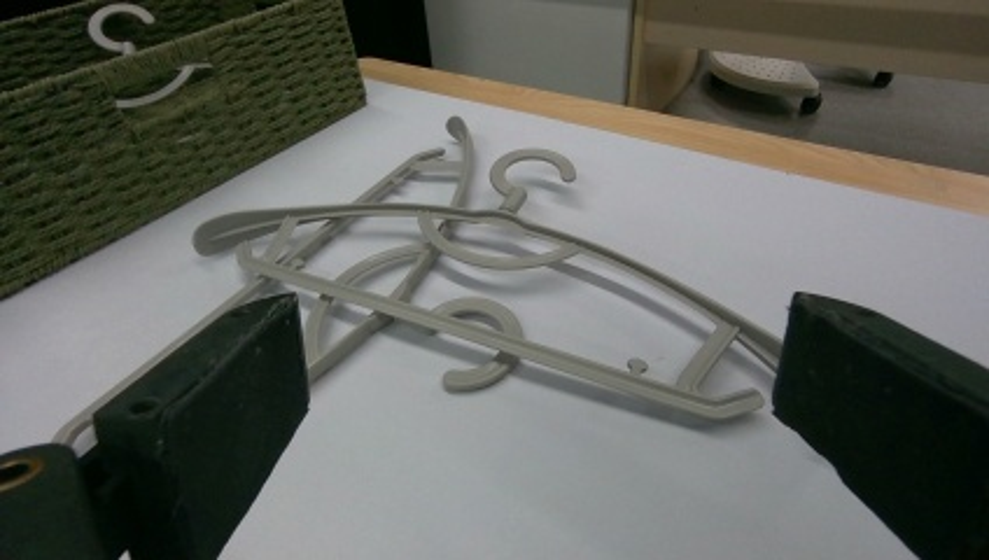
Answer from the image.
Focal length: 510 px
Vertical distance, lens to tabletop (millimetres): 227
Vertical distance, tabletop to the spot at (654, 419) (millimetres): 0
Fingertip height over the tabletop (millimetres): 145
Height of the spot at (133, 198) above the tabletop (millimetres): 25
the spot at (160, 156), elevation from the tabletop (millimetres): 46
